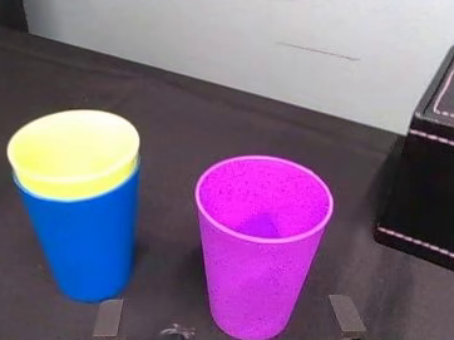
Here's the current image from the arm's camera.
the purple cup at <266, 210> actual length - 9.3 cm
